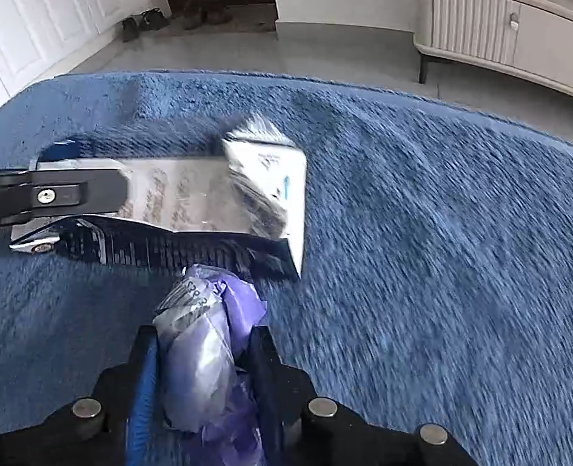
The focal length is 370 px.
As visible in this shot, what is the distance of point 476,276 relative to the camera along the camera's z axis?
14.4cm

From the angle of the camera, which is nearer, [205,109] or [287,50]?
[205,109]

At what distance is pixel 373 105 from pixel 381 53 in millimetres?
1312

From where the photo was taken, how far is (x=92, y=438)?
0.061m

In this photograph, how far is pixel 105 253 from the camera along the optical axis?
0.153 metres

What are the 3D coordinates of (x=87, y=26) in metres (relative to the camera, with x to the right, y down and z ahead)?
(-1.085, -1.233, 1.703)

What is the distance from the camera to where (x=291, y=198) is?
143 mm

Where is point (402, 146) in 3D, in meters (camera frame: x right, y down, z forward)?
(0.066, -0.047, 0.198)

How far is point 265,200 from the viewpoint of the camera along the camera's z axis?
138mm

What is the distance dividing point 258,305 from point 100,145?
105 millimetres

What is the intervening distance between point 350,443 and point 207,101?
0.759ft

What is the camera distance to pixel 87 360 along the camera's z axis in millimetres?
127

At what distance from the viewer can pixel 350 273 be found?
0.150 metres

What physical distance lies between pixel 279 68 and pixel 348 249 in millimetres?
1342

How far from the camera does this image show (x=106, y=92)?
0.277 m

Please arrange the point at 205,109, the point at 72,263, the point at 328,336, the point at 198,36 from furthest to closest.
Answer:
the point at 198,36
the point at 205,109
the point at 72,263
the point at 328,336

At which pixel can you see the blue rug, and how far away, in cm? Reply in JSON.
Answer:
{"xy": [483, 275], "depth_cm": 14.4}

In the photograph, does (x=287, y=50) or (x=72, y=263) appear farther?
(x=287, y=50)

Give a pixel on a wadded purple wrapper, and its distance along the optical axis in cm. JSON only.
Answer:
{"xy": [216, 367], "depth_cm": 10.1}
